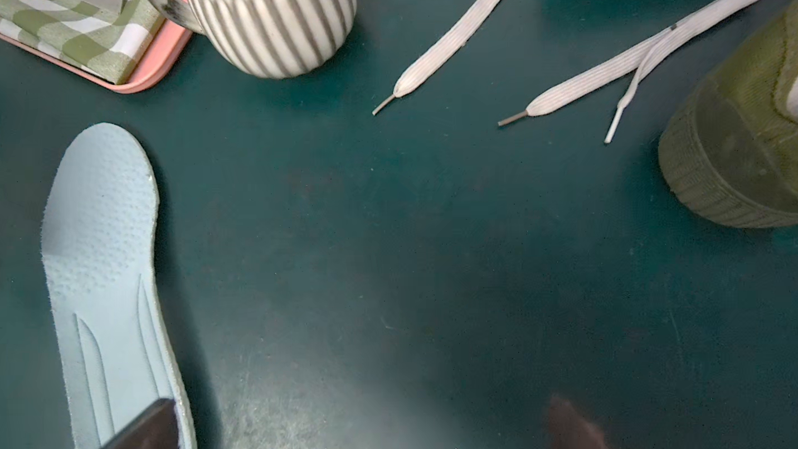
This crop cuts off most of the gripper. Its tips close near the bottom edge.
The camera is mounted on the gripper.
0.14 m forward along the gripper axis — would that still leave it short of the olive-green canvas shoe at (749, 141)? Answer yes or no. no
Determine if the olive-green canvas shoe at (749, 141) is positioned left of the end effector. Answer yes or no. no
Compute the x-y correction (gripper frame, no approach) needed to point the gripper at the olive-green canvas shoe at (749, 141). 0.154 m right, 0.045 m up
